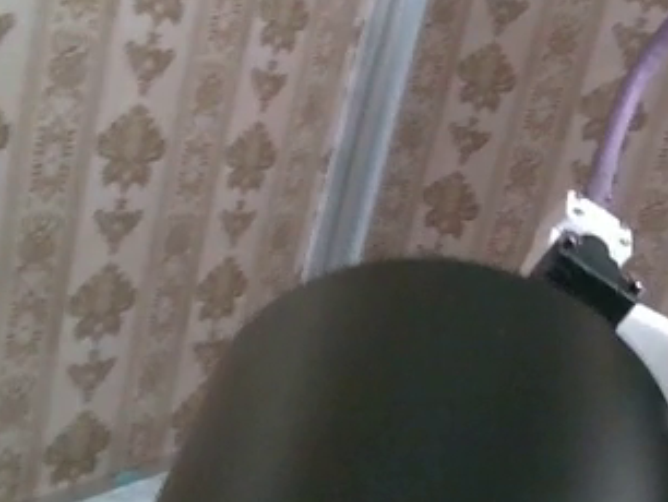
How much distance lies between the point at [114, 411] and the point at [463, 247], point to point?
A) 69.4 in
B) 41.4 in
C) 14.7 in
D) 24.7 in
C
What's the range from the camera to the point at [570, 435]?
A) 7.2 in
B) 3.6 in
B
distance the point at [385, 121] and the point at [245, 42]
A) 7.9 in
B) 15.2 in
A
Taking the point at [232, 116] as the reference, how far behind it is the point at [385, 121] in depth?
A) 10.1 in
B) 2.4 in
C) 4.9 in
C
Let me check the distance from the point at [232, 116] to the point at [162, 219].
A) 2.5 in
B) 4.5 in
B
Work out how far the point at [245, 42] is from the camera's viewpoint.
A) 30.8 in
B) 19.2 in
A
